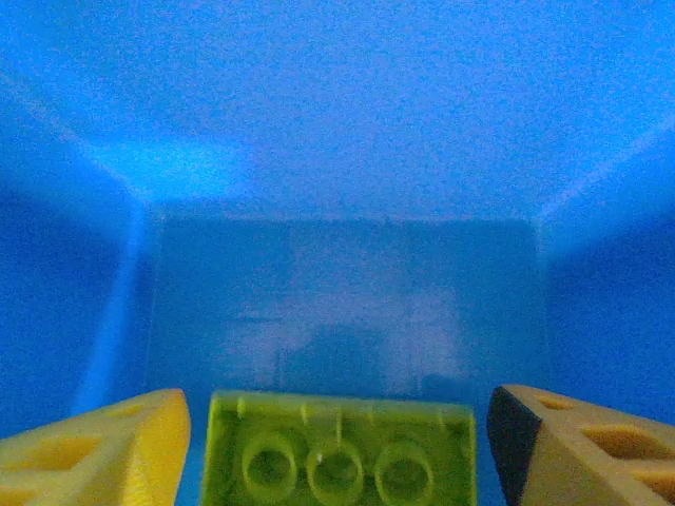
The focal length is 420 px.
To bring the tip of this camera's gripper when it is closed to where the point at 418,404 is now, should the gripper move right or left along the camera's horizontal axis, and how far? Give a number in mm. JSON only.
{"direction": "right", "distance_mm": 19}

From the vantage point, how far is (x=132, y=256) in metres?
0.124

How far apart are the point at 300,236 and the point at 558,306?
3.29 inches

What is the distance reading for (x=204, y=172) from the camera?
0.378 ft

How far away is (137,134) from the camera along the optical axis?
9.9 cm

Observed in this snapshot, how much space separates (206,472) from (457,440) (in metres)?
0.057

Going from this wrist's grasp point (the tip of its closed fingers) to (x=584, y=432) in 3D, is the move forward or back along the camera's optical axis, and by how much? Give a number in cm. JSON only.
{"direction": "back", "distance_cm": 2.4}

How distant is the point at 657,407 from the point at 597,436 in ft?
0.120

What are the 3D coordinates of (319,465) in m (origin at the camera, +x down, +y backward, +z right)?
(0.047, -0.093, -0.003)

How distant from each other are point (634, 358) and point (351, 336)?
2.89 inches

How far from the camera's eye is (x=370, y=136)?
101 mm

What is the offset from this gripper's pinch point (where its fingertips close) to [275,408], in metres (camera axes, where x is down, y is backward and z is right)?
(0.001, -0.004, -0.015)

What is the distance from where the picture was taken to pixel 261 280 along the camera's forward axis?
0.134 meters

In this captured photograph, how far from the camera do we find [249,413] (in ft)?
0.318

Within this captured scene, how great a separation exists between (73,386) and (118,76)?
2.88 inches

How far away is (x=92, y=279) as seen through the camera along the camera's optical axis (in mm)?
108

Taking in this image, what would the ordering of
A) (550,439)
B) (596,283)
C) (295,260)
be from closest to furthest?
(550,439) → (596,283) → (295,260)

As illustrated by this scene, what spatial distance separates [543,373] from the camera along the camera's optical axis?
127 mm

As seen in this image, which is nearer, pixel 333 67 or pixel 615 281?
pixel 333 67

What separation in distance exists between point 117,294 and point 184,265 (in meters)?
0.023

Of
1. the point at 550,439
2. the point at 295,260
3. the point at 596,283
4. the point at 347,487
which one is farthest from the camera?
the point at 295,260

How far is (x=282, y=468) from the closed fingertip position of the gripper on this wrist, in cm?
1.9

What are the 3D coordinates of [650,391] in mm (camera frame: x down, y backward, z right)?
(32, -95, 73)

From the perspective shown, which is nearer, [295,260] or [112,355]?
[112,355]

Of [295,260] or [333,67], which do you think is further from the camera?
[295,260]

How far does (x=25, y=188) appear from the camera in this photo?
3.42 inches

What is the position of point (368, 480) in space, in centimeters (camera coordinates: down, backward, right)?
(5.1, -9.2, 0.8)
